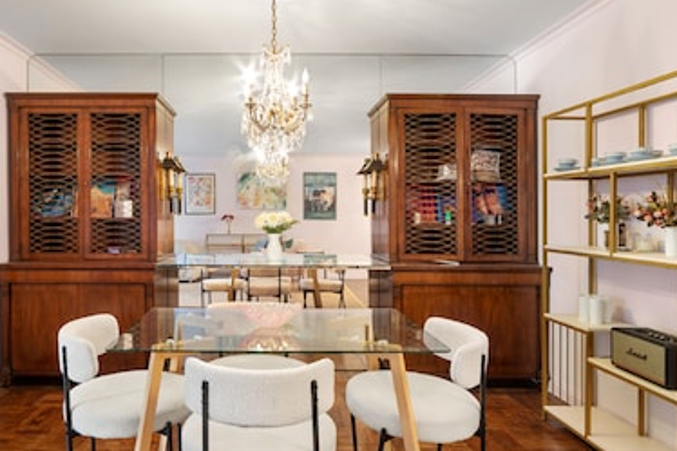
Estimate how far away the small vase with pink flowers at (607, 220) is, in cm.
296.9
